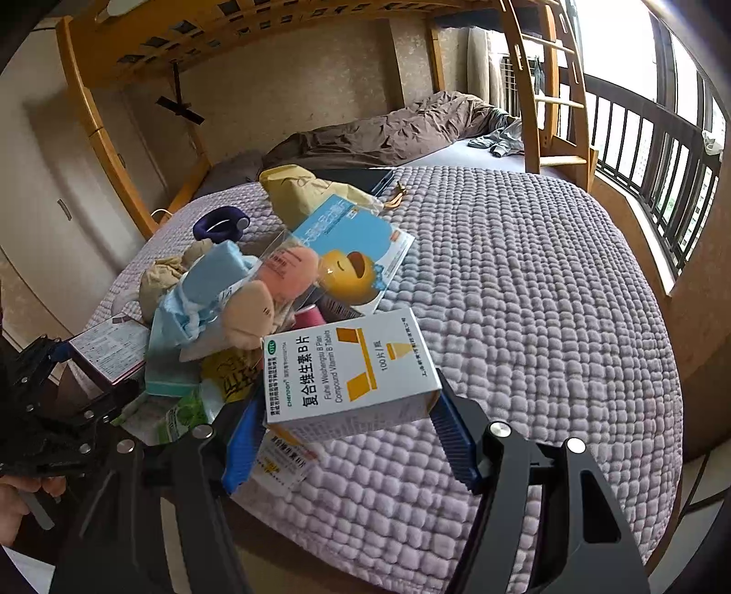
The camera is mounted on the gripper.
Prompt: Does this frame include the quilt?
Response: Yes

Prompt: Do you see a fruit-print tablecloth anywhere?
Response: No

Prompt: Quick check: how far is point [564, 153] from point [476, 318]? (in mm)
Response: 1564 mm

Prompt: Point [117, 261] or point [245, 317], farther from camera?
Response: Point [117, 261]

